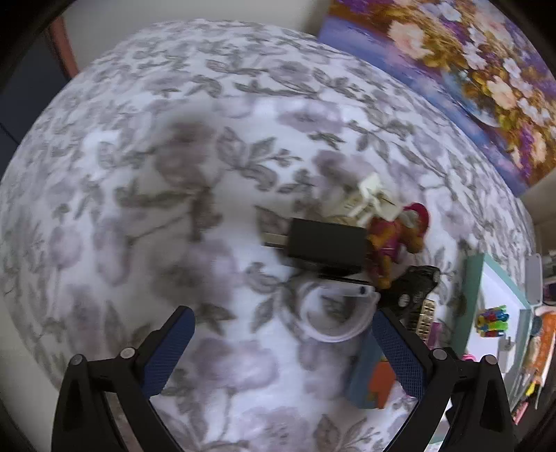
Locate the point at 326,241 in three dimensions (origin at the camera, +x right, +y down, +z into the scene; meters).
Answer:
(0.028, -0.002, 0.130)

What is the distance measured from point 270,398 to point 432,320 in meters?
0.17

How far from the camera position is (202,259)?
153mm

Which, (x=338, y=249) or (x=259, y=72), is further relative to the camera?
(x=259, y=72)

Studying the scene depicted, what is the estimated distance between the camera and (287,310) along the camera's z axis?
0.15 metres

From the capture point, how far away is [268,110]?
0.19 m

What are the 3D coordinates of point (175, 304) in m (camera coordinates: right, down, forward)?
(-0.080, 0.045, 0.142)

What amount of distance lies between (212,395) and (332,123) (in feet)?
0.93

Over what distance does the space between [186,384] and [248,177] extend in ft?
0.58

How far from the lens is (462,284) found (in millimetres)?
185

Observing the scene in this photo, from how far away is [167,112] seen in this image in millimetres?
175

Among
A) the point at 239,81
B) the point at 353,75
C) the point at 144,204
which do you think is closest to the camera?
the point at 144,204

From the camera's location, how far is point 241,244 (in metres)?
0.16

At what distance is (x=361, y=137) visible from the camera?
0.20 metres

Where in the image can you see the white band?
(333, 313)

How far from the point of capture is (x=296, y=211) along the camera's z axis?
173 mm

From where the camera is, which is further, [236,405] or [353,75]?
[353,75]

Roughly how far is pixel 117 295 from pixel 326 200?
19.7 centimetres
